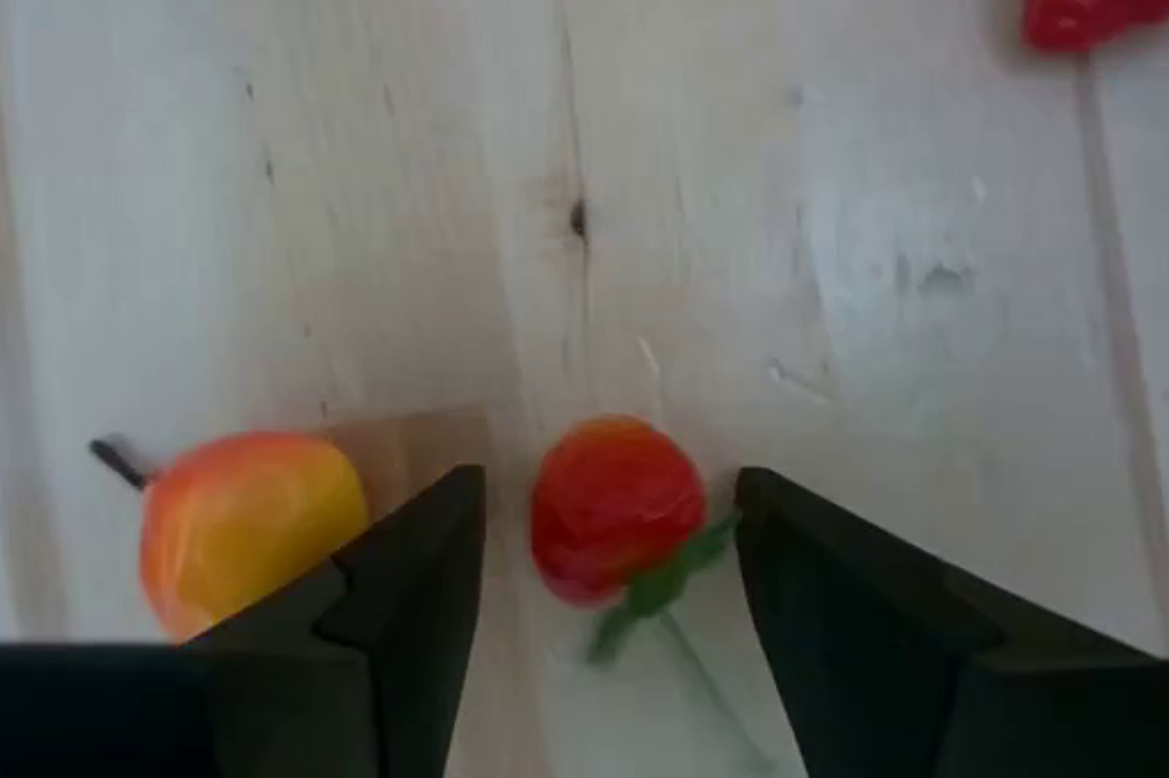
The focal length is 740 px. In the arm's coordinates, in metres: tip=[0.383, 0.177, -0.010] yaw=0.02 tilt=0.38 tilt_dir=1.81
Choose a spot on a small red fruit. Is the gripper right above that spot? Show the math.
Small red fruit: pixel (615, 507)
Where the gripper would land: (613, 494)
Gap right in the image ≈ 0.000 m
Gap up in the image ≈ -0.001 m
Image right, in the arm's axes = (cos(yaw), sin(yaw)) = (cos(0.02), sin(0.02)) = (1.000, 0.020)
Image up, in the arm's axes = (-sin(yaw), cos(yaw)) = (-0.020, 1.000)
Move = gap right * image right + gap up * image up = 0.000 * (1.000, 0.020) + (-0.001) * (-0.020, 1.000) = (0.000, -0.001) m
New position = tip + move = (0.383, 0.177) + (0.000, -0.001) = (0.383, 0.176) m
Length of the move = sqrt(0.000^2 + (-0.001)^2) = 0.001 m
Lined up (within 0.02 m)? 0.001 < 0.02, so yes
